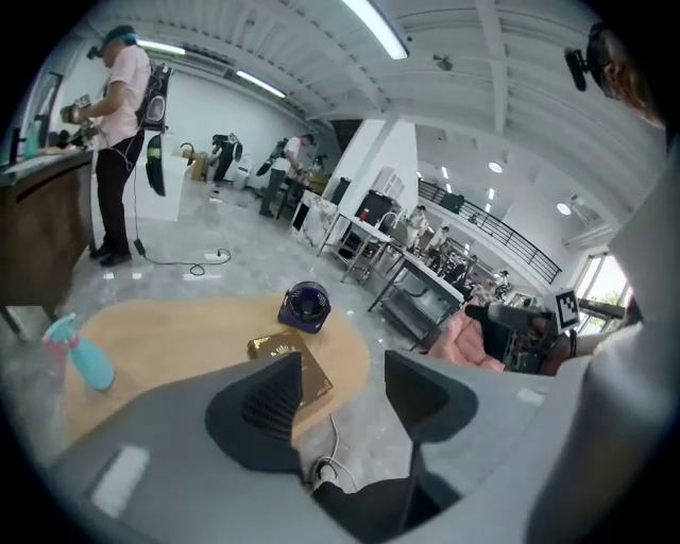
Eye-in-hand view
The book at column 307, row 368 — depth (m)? 0.4
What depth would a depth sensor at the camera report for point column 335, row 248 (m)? 2.5
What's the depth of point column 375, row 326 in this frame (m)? 1.7
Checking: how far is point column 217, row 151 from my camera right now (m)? 2.6
